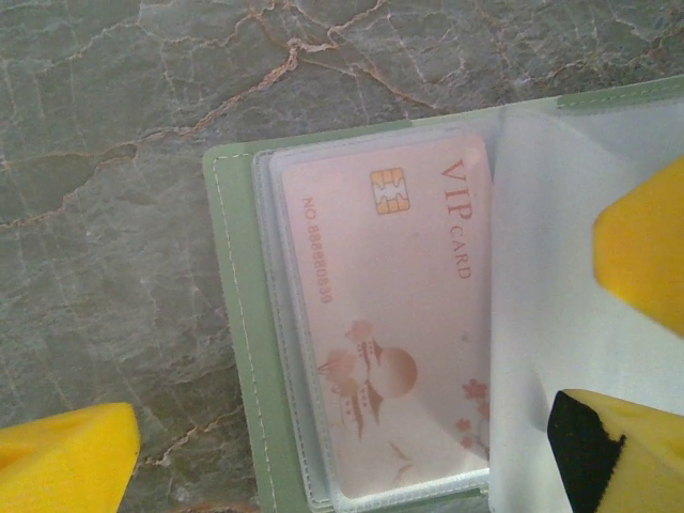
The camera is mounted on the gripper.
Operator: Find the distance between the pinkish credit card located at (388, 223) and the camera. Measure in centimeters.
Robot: ~10.9 centimeters
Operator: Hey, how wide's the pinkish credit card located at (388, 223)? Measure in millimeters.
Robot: ~48 millimeters
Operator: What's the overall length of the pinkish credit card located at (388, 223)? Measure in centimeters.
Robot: ~8.6 centimeters
